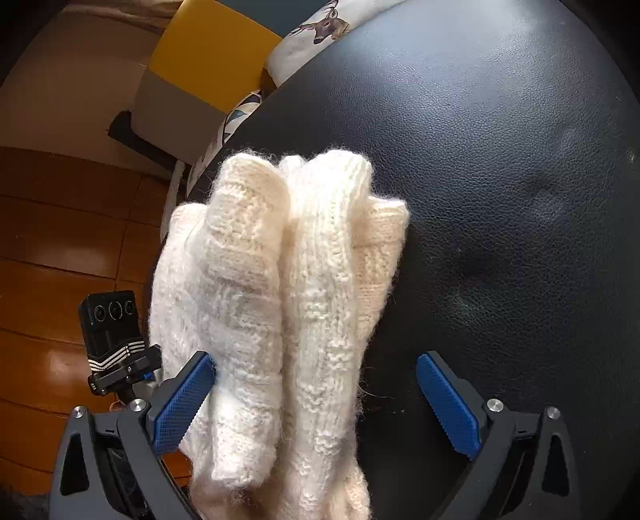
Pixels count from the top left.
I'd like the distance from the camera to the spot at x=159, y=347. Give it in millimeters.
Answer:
roughly 162 millimeters
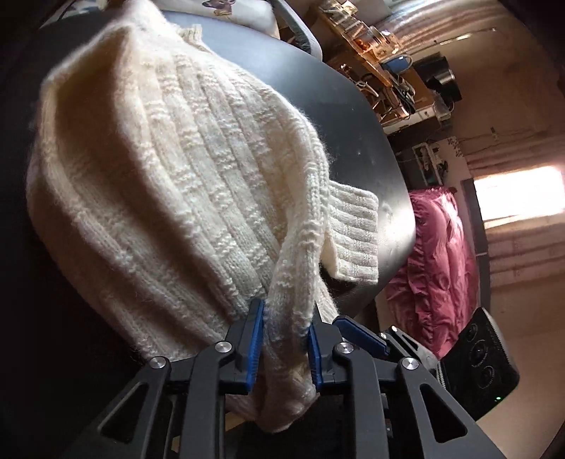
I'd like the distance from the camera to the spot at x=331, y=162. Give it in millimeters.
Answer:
roughly 297 millimeters
